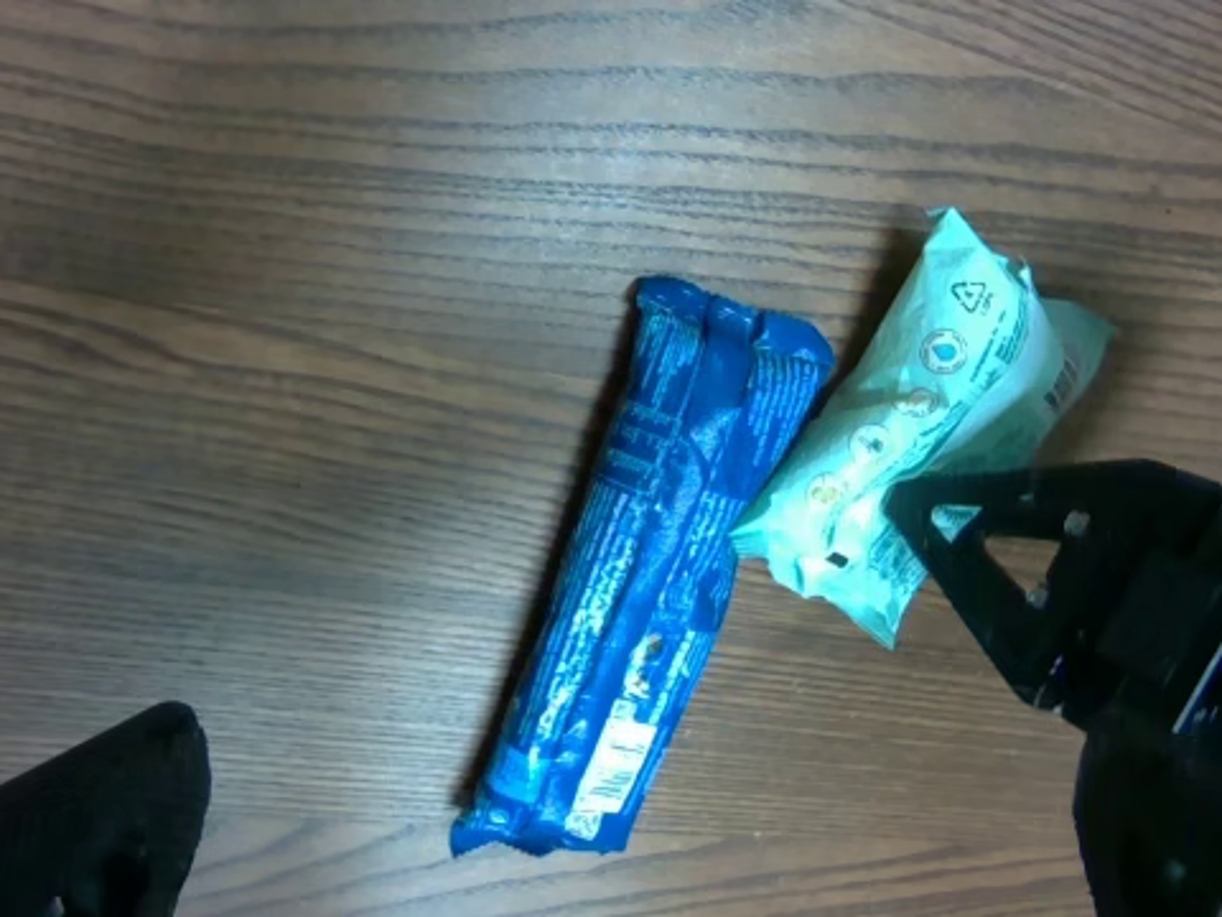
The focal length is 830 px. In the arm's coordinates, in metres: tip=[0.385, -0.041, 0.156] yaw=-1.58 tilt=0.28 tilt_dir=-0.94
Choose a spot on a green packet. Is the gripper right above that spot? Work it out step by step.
Green packet: pixel (973, 370)
Going straight down, the gripper lands at: (503, 420)
Offset right in the image ≈ 0.132 m
Offset up in the image ≈ 0.017 m
Image right, in the arm's axes = (cos(yaw), sin(yaw)) = (cos(-1.58), sin(-1.58)) = (-0.009, -1.000)
Image up, in the arm's axes = (-sin(yaw), cos(yaw)) = (1.000, -0.009)
Move = offset right · image right + offset up · image up = 0.132 · (-0.009, -1.000) + 0.017 · (1.000, -0.009) = (0.016, -0.132) m
Goal = tip + move = (0.385, -0.041) + (0.016, -0.132) = (0.401, -0.173) m
Length of the move = √(0.016² + (-0.132)²) = 0.133 m
Lined up (within 0.02 m)? 0.133 ≥ 0.02, so no
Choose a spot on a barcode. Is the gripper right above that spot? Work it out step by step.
Barcode: pixel (1065, 385)
Going straight down, the gripper lands at: (503, 420)
Offset right in the image ≈ 0.172 m
Offset up in the image ≈ 0.010 m
Image right, in the arm's axes = (cos(yaw), sin(yaw)) = (cos(-1.58), sin(-1.58)) = (-0.009, -1.000)
Image up, in the arm's axes = (-sin(yaw), cos(yaw)) = (1.000, -0.009)
Move = offset right · image right + offset up · image up = 0.172 · (-0.009, -1.000) + 0.010 · (1.000, -0.009) = (0.008, -0.172) m
Goal = tip + move = (0.385, -0.041) + (0.008, -0.172) = (0.393, -0.213) m
Length of the move = √(0.008² + (-0.172)²) = 0.172 m
Lined up (within 0.02 m)? 0.172 ≥ 0.02, so no
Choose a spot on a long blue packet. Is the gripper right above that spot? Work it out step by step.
Long blue packet: pixel (731, 360)
Going straight down, the gripper lands at: (503, 420)
Offset right in the image ≈ 0.064 m
Offset up in the image ≈ 0.020 m
Image right, in the arm's axes = (cos(yaw), sin(yaw)) = (cos(-1.58), sin(-1.58)) = (-0.009, -1.000)
Image up, in the arm's axes = (-sin(yaw), cos(yaw)) = (1.000, -0.009)
Move = offset right · image right + offset up · image up = 0.064 · (-0.009, -1.000) + 0.020 · (1.000, -0.009) = (0.019, -0.064) m
Goal = tip + move = (0.385, -0.041) + (0.019, -0.064) = (0.404, -0.105) m
Length of the move = √(0.019² + (-0.064)²) = 0.067 m
Lined up (within 0.02 m)? 0.067 ≥ 0.02, so no
